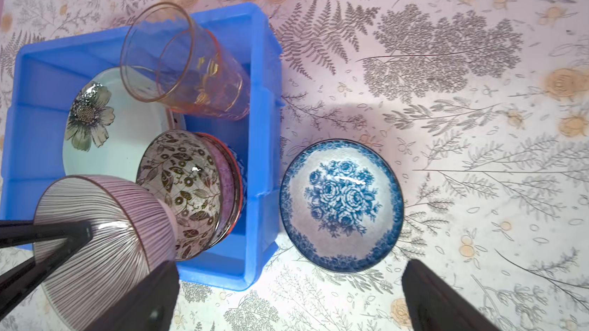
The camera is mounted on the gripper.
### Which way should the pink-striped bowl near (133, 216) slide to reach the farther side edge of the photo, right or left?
right

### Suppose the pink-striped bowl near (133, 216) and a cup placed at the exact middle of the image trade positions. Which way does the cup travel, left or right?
left

